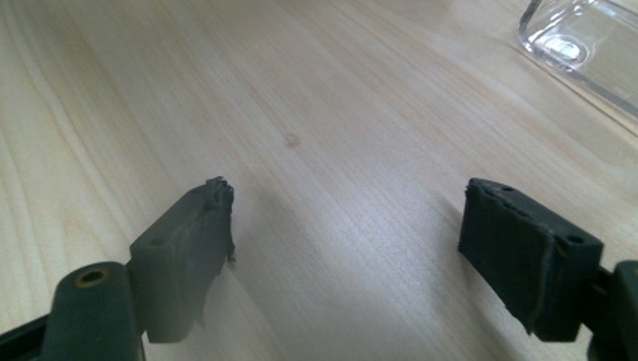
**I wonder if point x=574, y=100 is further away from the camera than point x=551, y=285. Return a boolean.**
True

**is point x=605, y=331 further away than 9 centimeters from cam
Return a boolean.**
False

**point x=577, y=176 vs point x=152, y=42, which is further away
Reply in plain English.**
Looks like point x=152, y=42.

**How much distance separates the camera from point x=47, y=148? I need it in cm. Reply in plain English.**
Point x=47, y=148 sits about 12.6 centimeters away.

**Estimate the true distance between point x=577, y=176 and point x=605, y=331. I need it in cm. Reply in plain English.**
They're about 7.0 centimeters apart.

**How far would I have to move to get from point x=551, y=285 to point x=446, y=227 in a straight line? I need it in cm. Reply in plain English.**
About 4.2 centimeters, straight-line.

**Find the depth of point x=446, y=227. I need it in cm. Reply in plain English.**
I'd say 10.6 centimeters.

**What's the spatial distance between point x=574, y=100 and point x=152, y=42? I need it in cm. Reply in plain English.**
Straight line: 17.8 centimeters.

